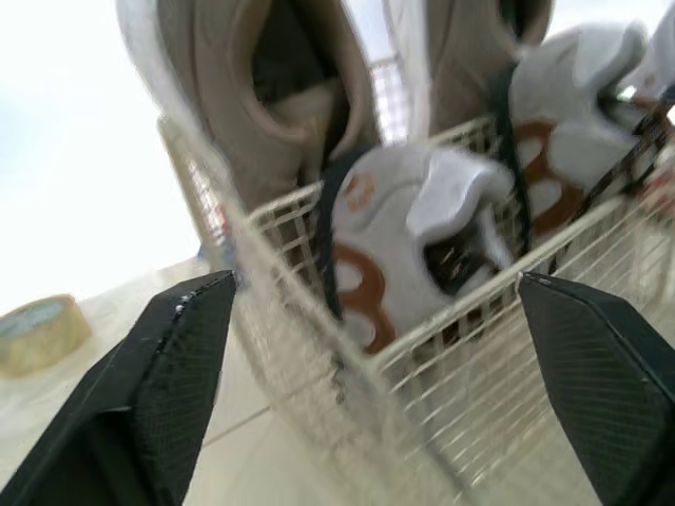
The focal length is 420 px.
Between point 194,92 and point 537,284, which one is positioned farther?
point 194,92

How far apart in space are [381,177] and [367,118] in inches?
1.71

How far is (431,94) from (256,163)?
0.135 metres

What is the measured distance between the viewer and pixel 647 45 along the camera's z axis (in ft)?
0.588

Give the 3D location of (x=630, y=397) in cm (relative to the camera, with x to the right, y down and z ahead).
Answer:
(4.5, 2.2, 6.2)

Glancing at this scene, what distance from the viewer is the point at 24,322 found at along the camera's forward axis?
17.53 inches

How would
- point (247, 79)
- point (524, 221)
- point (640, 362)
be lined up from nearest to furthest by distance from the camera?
point (640, 362), point (247, 79), point (524, 221)

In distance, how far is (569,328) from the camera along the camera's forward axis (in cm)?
7.9

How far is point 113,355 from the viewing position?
0.062m

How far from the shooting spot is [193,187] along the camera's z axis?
8.56 inches

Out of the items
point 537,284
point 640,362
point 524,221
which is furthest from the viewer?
point 524,221

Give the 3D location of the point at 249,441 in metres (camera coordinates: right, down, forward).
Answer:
(-0.064, 0.137, 0.297)

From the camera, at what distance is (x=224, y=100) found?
6.33 inches

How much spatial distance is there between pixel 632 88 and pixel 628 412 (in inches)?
6.93

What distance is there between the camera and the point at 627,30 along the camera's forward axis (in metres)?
0.174

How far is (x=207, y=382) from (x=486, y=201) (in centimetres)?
12.1

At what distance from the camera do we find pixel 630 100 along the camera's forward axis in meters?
0.182

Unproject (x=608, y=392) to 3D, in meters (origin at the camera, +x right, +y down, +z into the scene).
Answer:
(0.045, 0.023, 0.068)

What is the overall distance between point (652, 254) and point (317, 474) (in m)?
0.266

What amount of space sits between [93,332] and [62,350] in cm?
4.2

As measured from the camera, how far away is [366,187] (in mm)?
163

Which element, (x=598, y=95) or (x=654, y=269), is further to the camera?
(x=654, y=269)

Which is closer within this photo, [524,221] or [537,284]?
[537,284]
